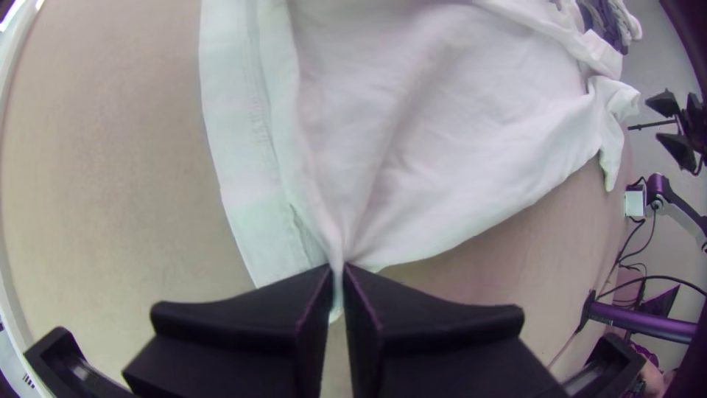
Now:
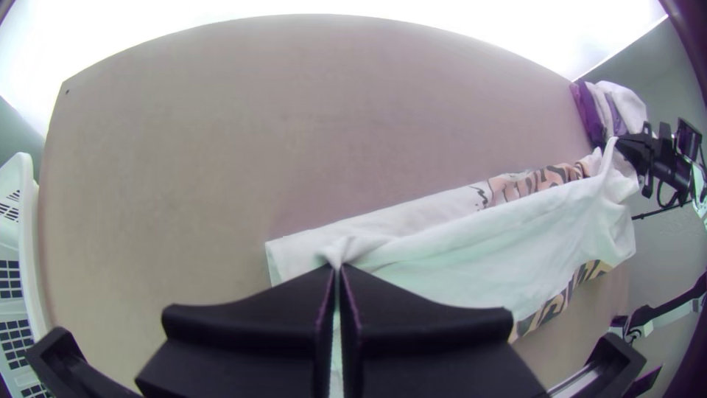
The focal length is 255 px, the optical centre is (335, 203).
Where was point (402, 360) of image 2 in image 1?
on the gripper
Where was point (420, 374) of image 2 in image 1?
on the gripper
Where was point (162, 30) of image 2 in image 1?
out of view
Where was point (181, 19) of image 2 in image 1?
out of view
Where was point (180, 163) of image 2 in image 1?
out of view
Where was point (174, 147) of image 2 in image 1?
out of view
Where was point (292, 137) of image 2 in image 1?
out of view
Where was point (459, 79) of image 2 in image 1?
out of view
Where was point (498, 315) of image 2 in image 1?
on the gripper
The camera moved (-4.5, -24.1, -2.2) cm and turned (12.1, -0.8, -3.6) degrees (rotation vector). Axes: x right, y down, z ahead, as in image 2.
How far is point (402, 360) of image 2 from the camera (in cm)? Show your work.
In image 1: it moves with the camera, so can't triangulate
Depth ≈ 4.0 cm
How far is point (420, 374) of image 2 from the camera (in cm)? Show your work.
In image 1: it moves with the camera, so can't triangulate
Depth ≈ 3.7 cm
